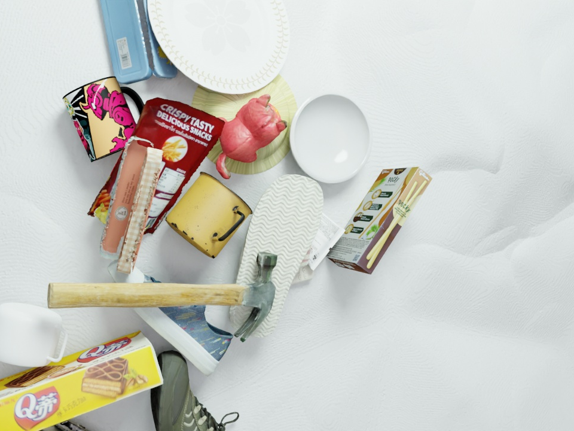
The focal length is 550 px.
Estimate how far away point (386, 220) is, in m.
0.89
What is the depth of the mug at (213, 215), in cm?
81.7
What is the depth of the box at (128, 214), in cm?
73.5
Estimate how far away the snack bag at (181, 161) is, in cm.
78.0
